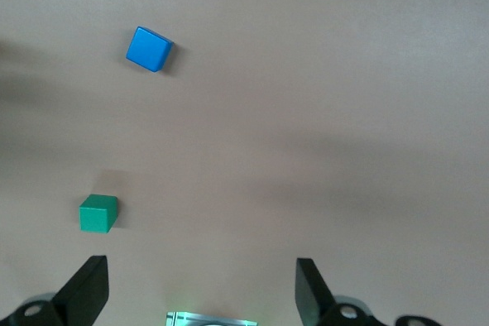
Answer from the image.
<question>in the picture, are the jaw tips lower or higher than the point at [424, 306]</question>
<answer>Higher.</answer>
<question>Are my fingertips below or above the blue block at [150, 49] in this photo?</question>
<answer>Below.</answer>
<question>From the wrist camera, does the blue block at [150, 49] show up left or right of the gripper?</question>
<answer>Left.</answer>
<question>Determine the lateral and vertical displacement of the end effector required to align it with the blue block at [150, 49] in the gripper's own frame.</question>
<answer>97 mm to the left, 170 mm up.</answer>
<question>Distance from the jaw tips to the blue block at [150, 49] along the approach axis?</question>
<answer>Approx. 326 mm.</answer>
